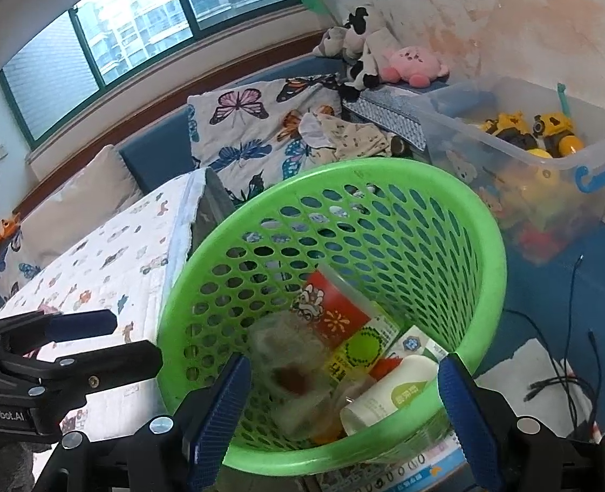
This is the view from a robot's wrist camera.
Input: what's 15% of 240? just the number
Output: 36
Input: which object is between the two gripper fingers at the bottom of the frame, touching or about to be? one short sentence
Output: The rim side of the green basket is between the fingers.
Input: how far the spot near <395, 486> from the green perforated basket near <341, 167>
Answer in cm. No need to be exact.
Output: 36 centimeters
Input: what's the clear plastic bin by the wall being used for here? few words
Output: storing toys
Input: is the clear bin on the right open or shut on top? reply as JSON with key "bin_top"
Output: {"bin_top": "open"}
